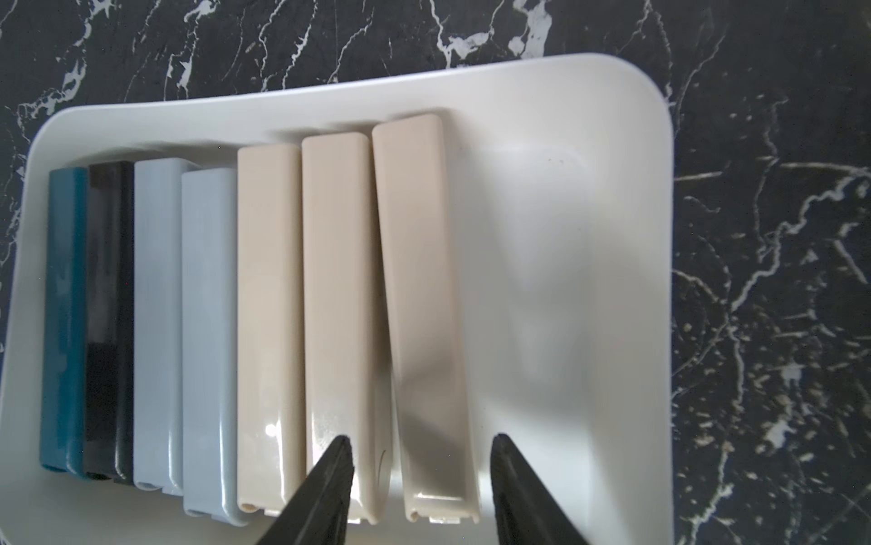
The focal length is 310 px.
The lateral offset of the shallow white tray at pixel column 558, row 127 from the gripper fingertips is 0.06 meters to the right.
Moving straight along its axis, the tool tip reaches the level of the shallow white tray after 0.08 meters.
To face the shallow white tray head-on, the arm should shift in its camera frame up.
